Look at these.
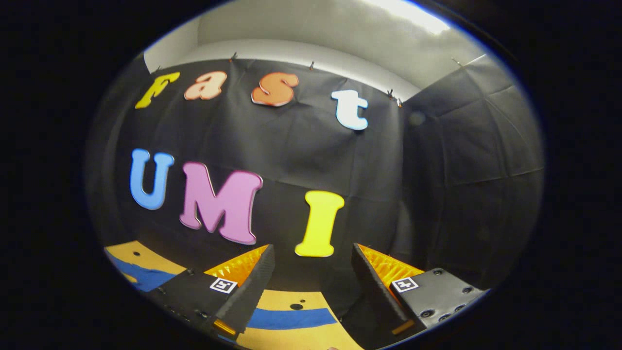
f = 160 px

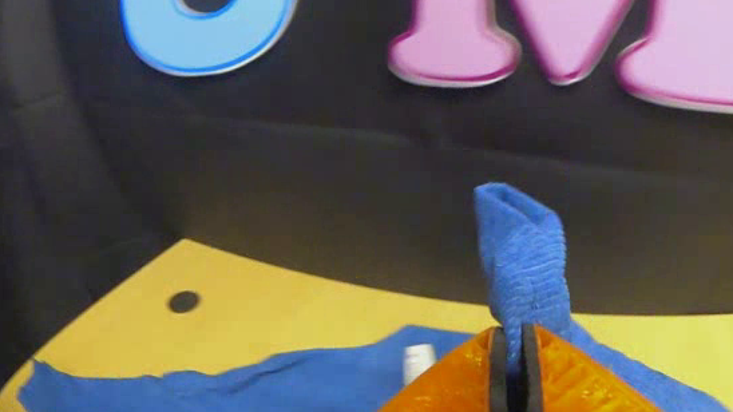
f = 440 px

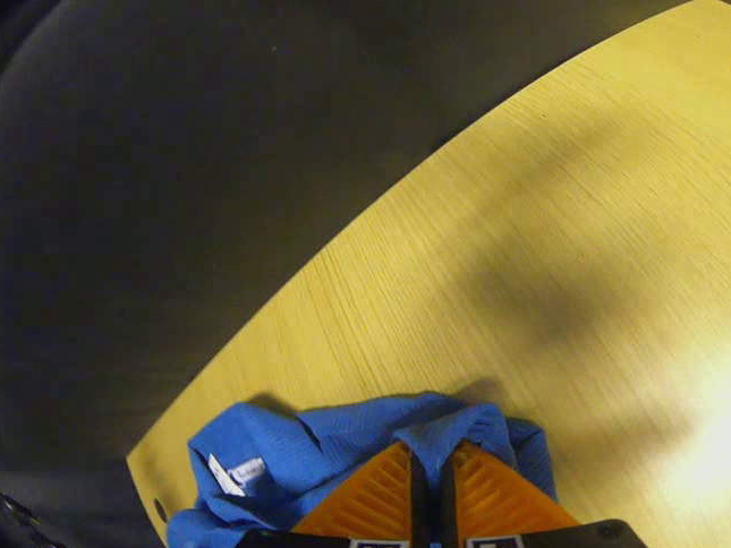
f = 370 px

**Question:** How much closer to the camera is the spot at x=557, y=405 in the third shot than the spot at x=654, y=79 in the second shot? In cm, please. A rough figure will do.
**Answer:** 15 cm

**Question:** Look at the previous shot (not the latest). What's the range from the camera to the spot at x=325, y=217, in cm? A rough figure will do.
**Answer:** about 53 cm

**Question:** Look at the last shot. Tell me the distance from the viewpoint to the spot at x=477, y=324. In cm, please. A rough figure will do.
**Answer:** about 16 cm

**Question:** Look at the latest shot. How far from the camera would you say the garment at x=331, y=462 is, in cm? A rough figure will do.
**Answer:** about 19 cm

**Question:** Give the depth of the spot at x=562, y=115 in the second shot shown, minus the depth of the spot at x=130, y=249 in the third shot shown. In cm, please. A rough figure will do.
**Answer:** 17 cm

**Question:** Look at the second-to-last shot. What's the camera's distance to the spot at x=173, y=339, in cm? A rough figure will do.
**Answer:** about 50 cm

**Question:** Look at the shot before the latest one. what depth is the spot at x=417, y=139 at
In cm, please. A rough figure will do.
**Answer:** about 41 cm

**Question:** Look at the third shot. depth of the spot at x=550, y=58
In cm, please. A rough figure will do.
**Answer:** about 16 cm

